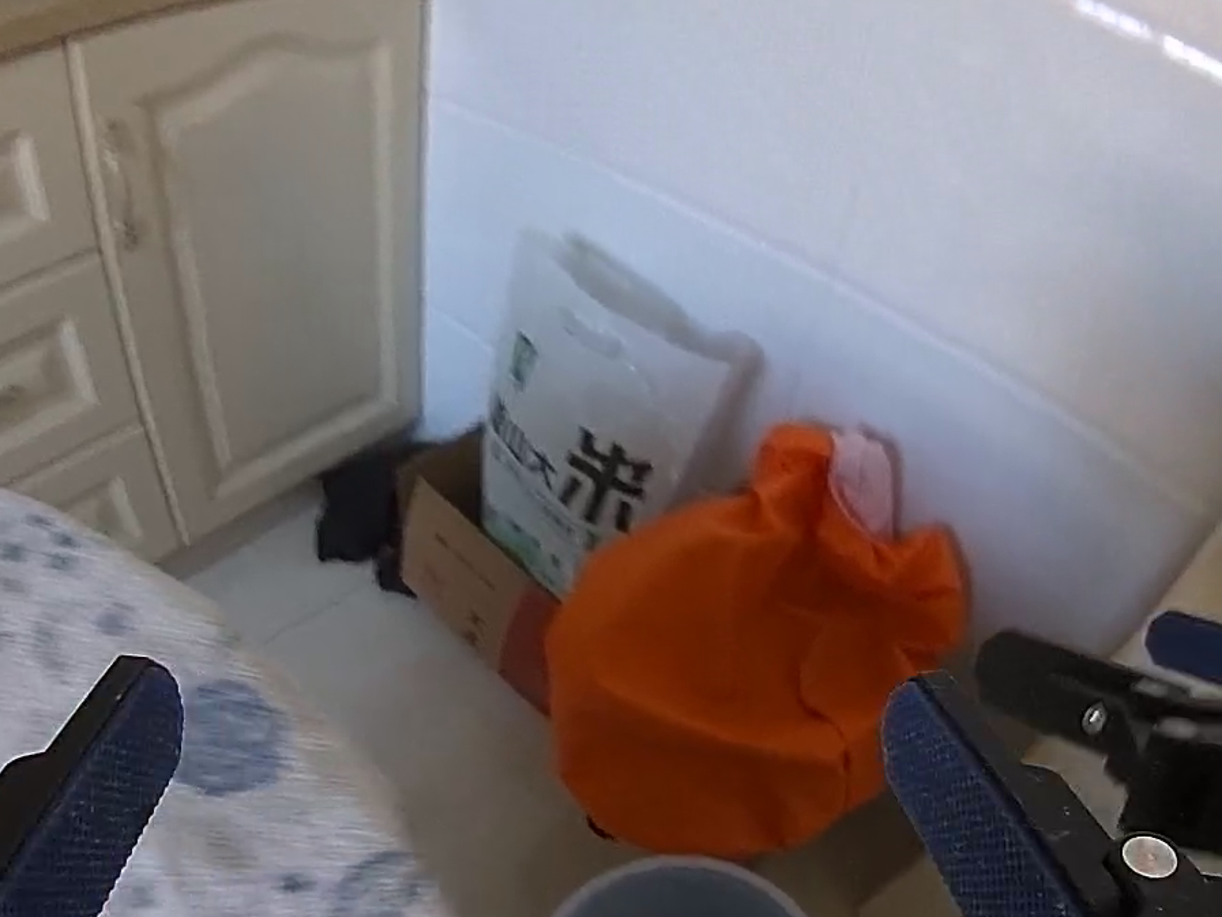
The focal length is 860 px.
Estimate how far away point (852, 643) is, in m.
0.67
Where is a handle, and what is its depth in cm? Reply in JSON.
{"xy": [112, 138], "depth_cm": 69.9}
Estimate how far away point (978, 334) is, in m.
0.59
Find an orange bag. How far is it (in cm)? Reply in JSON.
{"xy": [725, 654], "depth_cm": 66.0}
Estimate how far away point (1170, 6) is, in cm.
37.8
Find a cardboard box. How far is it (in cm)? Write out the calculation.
Location: (459, 574)
Opposite edges: (418, 455), (531, 703)
Size in the image = sqrt((531 - 418)^2 + (703 - 455)^2) = 273 px
Real size: about 32.5 cm
Distance from the camera = focal length * real size / size in the image = 860 * 32.5 / 273 = 102.4 cm
